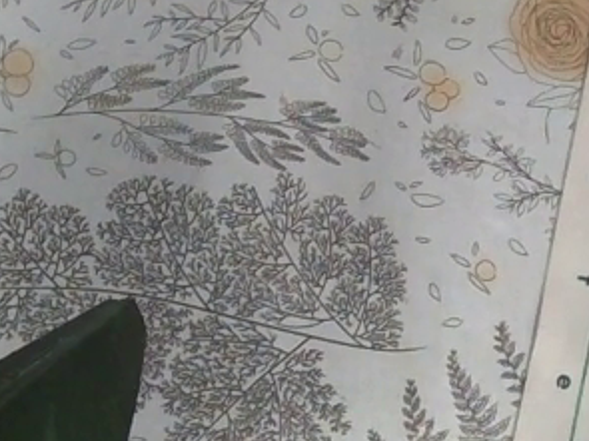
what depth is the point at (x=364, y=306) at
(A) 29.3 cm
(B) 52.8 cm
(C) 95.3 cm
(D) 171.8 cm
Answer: (A) 29.3 cm
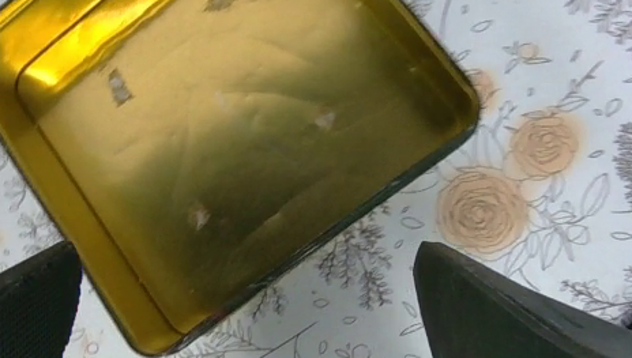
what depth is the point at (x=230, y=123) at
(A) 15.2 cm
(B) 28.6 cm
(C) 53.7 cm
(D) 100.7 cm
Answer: (B) 28.6 cm
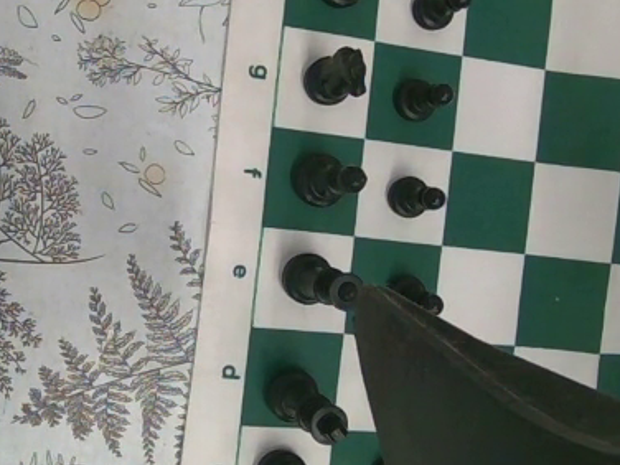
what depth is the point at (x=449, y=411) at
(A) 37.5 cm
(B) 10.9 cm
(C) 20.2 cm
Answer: (B) 10.9 cm
